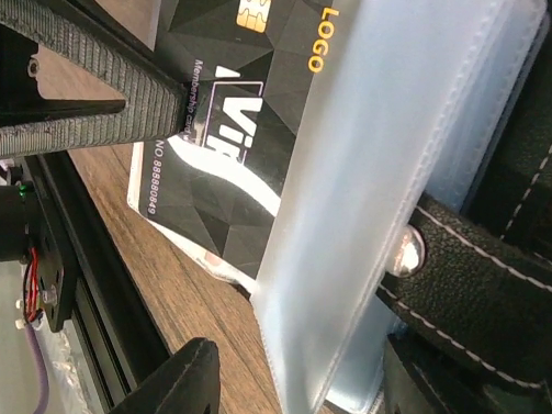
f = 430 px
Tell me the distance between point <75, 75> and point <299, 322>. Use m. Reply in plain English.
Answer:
Going straight from point <75, 75> to point <299, 322> covers 0.265 m.
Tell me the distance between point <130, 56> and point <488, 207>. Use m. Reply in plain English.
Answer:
Going straight from point <130, 56> to point <488, 207> covers 0.097 m.
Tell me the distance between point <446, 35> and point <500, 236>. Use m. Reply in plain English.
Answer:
Going straight from point <446, 35> to point <500, 236> covers 0.037 m.
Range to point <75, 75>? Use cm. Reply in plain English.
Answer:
The distance between the lens and point <75, 75> is 29.4 cm.
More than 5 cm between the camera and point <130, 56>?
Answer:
Yes
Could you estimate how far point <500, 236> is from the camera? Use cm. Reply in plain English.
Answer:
Point <500, 236> is at a depth of 7.7 cm.
